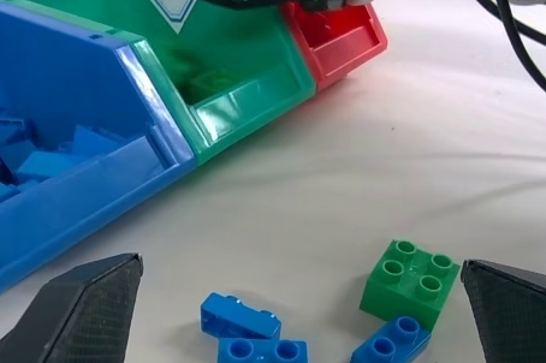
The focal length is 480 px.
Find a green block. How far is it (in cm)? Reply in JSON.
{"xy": [410, 283], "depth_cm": 20.1}
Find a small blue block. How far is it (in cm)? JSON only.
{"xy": [379, 361], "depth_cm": 17.4}
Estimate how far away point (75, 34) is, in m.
0.23
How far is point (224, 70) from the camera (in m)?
0.34
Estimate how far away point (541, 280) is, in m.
0.08
